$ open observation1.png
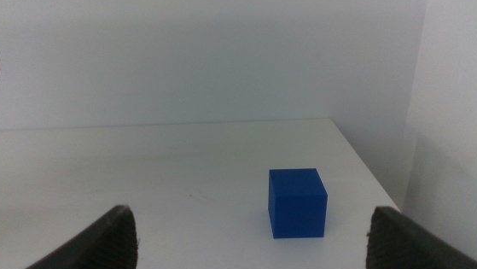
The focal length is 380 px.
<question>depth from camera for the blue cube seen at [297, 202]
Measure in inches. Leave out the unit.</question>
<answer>14.4</answer>
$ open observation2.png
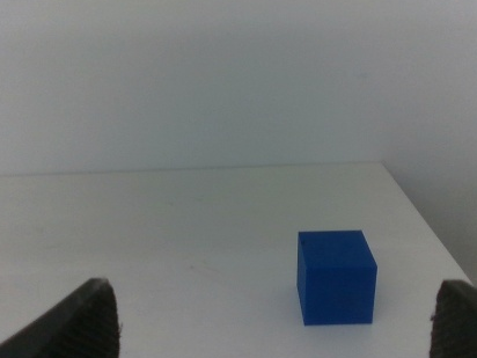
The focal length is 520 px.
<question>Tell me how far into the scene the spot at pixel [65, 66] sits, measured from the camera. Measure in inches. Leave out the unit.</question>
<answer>24.0</answer>
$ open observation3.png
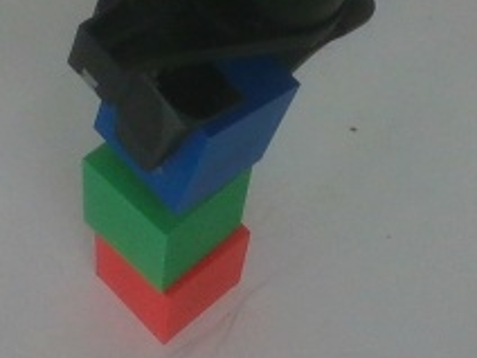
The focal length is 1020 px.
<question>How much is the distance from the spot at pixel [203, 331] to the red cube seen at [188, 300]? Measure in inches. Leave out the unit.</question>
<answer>1.3</answer>
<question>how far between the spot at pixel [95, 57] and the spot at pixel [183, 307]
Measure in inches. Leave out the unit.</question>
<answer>7.4</answer>
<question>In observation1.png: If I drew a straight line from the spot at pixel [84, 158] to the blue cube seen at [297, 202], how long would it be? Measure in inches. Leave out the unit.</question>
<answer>13.0</answer>
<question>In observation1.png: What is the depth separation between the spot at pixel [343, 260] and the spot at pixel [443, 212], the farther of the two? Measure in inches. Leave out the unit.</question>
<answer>8.8</answer>
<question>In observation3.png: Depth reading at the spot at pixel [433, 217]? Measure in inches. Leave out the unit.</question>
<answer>21.6</answer>
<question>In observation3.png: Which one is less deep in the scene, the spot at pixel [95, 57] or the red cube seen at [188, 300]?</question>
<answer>spot at pixel [95, 57]</answer>
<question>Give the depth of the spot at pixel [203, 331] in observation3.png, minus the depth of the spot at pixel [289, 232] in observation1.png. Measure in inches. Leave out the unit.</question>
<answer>4.9</answer>
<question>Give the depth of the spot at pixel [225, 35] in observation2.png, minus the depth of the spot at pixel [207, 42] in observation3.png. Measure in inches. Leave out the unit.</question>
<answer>11.2</answer>
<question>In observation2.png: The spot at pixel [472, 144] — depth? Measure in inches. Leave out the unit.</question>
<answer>26.3</answer>
